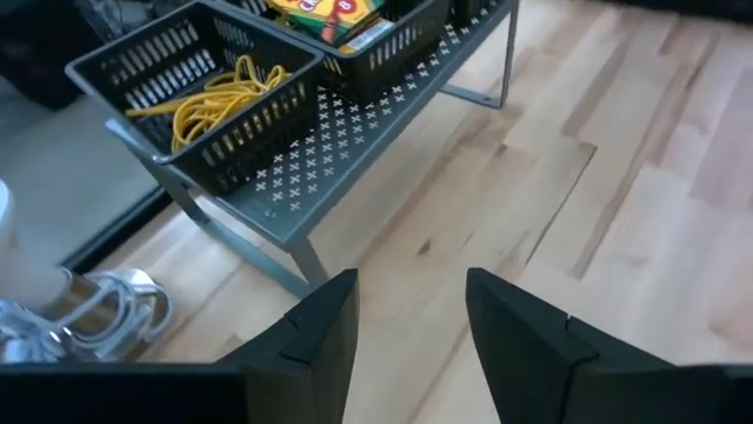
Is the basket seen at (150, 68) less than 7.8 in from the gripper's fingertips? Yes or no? No.
